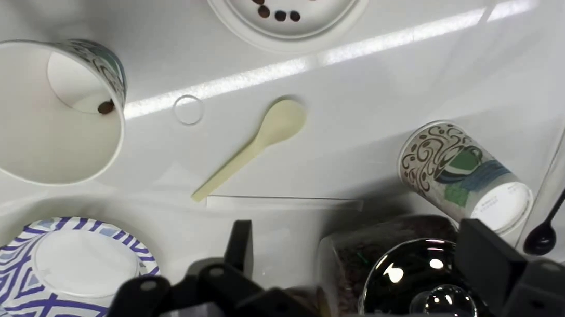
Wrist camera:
<question>Report the longest visible dimension of the white patterned paper cup at (449, 169). Report lengths in m.</question>
<answer>0.132 m</answer>
<question>Is the white patterned paper cup at (449, 169)'s width under 0.05 m?</question>
<answer>No</answer>
<question>Find the distance between the white patterned paper cup at (449, 169) and the camera. Report lengths in m.</question>
<answer>0.359 m</answer>
